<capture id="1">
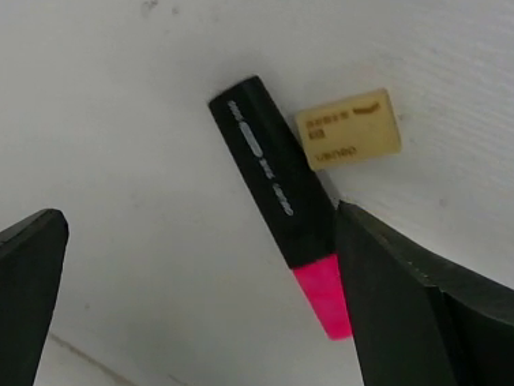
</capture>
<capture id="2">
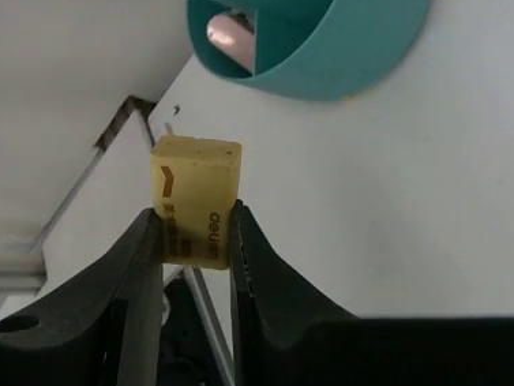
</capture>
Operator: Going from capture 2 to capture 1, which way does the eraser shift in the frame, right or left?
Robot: Right.
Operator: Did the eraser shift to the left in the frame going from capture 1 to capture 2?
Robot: Yes.
